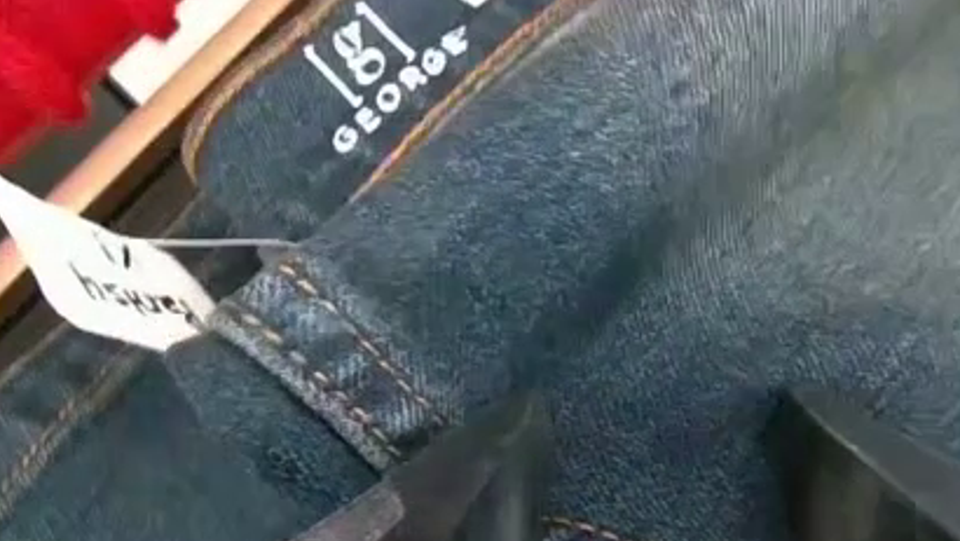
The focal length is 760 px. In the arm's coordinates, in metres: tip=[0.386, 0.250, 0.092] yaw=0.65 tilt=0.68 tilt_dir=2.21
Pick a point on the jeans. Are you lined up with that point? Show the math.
Jeans: at (902, 165)
Where the gripper would land if lowered vertically: (655, 426)
Offset right in the picture ≈ 0.039 m
Offset up in the picture ≈ 0.040 m
Picture right, in the arm's axes = (cos(yaw), sin(yaw)) = (cos(0.65), sin(0.65)) = (0.796, 0.605)
Picture up, in the arm's axes = (-sin(yaw), cos(yaw)) = (-0.605, 0.796)
Move = offset right × picture right + offset up × picture up = 0.039 × (0.796, 0.605) + 0.040 × (-0.605, 0.796) = (0.007, 0.055) m
Goal = tip + move = (0.386, 0.250) + (0.007, 0.055) = (0.393, 0.305) m
Distance to move = √(0.007² + 0.055²) = 0.055 m
Lined up (within 0.02 m)? 0.055 ≥ 0.02, so no
